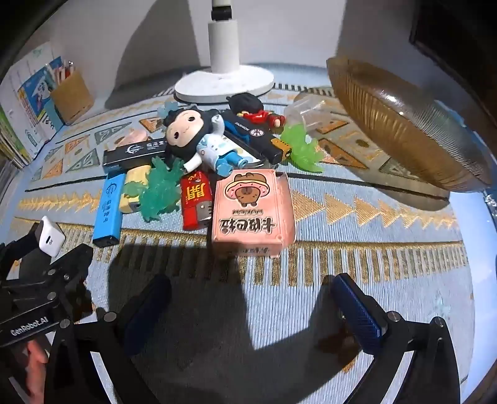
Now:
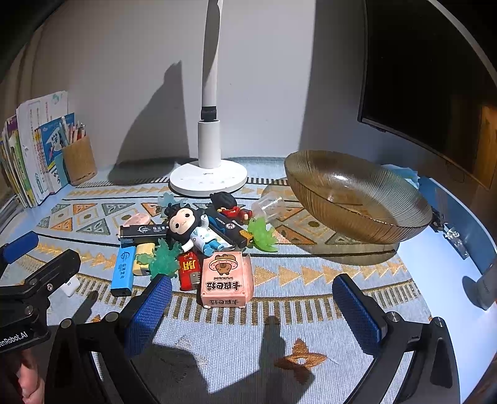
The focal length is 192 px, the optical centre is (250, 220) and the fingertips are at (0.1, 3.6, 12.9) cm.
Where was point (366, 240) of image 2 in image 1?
[423, 176]
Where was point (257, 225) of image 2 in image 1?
[294, 135]
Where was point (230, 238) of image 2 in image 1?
[257, 150]
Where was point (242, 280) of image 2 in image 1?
[276, 215]
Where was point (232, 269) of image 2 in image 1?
[262, 197]
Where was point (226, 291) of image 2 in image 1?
[252, 234]
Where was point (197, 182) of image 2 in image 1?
[209, 87]
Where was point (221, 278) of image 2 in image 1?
[245, 212]
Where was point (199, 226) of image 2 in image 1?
[210, 132]
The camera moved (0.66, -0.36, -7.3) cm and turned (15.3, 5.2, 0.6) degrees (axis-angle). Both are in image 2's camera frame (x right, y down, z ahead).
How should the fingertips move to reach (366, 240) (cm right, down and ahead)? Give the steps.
Match in image 1: (423, 176)
Lens distortion: too large to triangulate
Depth by eye ≈ 20.6 cm
Right of the camera ≈ 14.3 cm
Down from the camera ≈ 2.5 cm
Offset = (right, down, depth) - fingertips = (14.3, 2.5, 20.6) - (0.1, 3.6, 12.9) = (14.2, -1.1, 7.7) cm
Between the fingers? no
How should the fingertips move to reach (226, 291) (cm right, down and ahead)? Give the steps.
Match in image 1: (252, 234)
Lens distortion: small
With the camera's turn undone = (252, 234) rotated by (-15.3, -5.2, -0.6) degrees = (234, 288)
Shift in x = 234 - 226 = 8 px, too small to triangulate
Depth by eye ≈ 16.0 cm
Right of the camera ≈ -2.1 cm
Down from the camera ≈ 6.2 cm
Offset = (right, down, depth) - fingertips = (-2.1, 6.2, 16.0) - (0.1, 3.6, 12.9) = (-2.2, 2.6, 3.1) cm
Between the fingers? no
